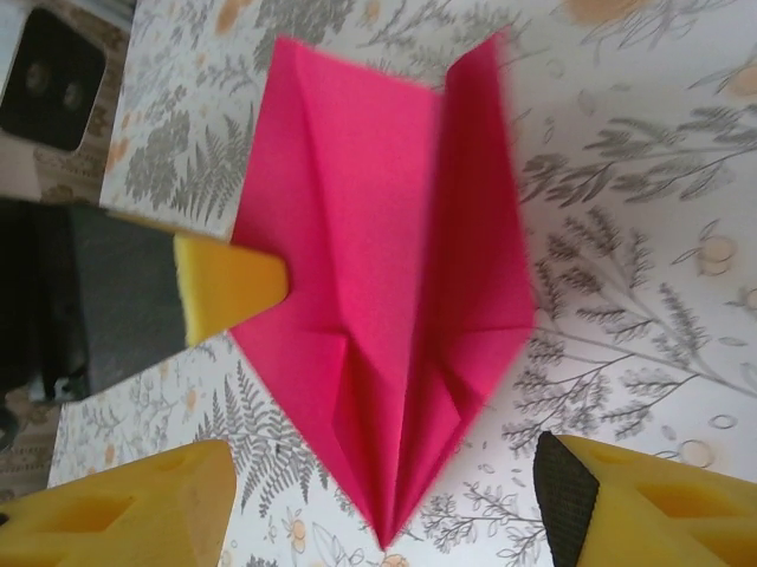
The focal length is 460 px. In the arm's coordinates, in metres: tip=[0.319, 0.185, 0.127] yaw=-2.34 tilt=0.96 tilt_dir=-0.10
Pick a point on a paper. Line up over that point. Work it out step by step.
Paper: pixel (361, 189)
Going straight down, the gripper lands at: (582, 429)
Gap right in the picture ≈ -0.034 m
Gap up in the picture ≈ 0.081 m
Picture right, in the arm's axes = (cos(yaw), sin(yaw)) = (cos(-2.34), sin(-2.34)) = (-0.696, -0.718)
Picture up, in the arm's axes = (-sin(yaw), cos(yaw)) = (0.718, -0.696)
Move = gap right × picture right + gap up × picture up = -0.034 × (-0.696, -0.718) + 0.081 × (0.718, -0.696) = (0.082, -0.032) m
Target = tip + move = (0.319, 0.185) + (0.082, -0.032) = (0.401, 0.153) m
Length of the move = √(0.082² + (-0.032)²) = 0.088 m
Lined up already (within 0.02 m)? 0.088 ≥ 0.02, so no
